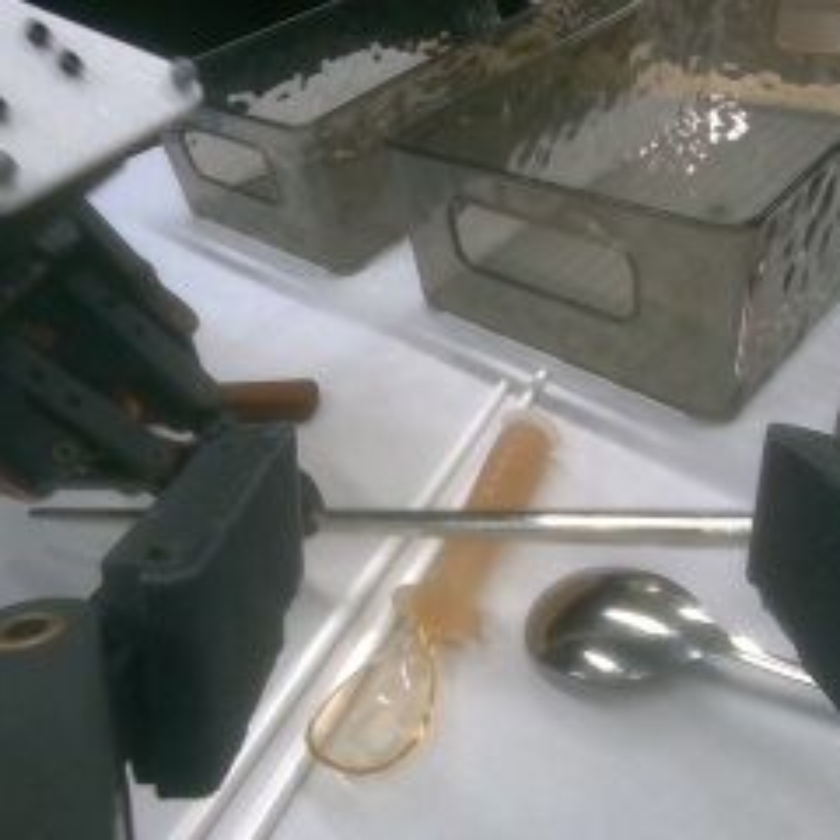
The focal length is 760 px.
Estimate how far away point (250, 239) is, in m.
0.42
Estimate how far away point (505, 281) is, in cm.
29.2
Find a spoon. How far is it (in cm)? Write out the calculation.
Location: (621, 624)
Edges: (669, 671), (671, 584)
Apparent size = √((671 − 669)² + (671 − 584)²) = 87 px
Real size ≈ 2.3 cm
Depth = focal length × real size ÷ apparent size = 760 × 2.3 ÷ 87 = 20.1 cm
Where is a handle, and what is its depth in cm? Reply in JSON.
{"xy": [435, 600], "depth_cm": 21.5}
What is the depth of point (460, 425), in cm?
28.3
